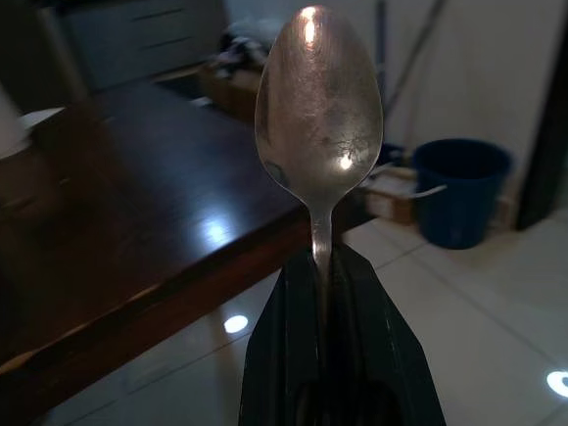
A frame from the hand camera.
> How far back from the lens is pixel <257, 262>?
~13.4 in.
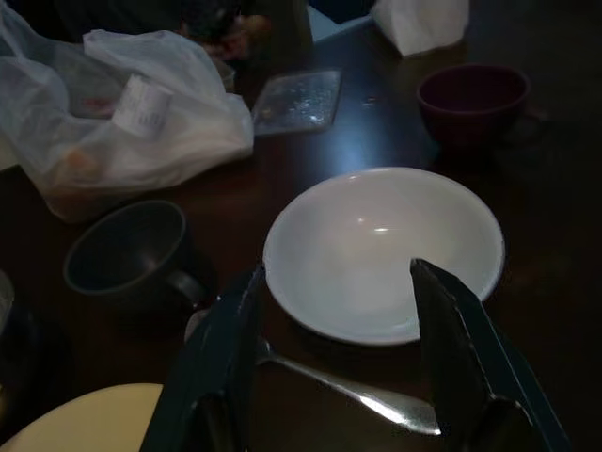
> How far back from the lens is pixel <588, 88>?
~15.9 in.
